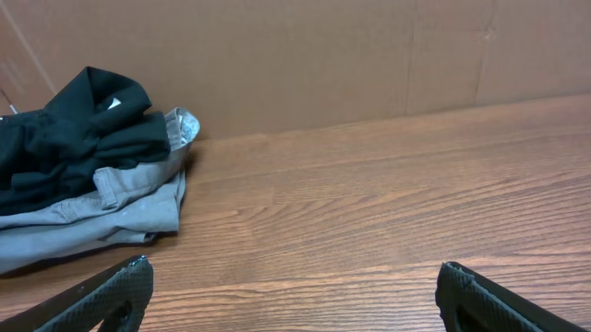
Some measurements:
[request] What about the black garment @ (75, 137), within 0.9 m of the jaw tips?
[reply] Yes.
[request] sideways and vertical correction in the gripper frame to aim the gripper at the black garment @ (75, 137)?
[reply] Left by 0.264 m, down by 0.052 m.
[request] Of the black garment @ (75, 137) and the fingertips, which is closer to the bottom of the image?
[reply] The fingertips.
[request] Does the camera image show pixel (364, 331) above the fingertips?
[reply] No.
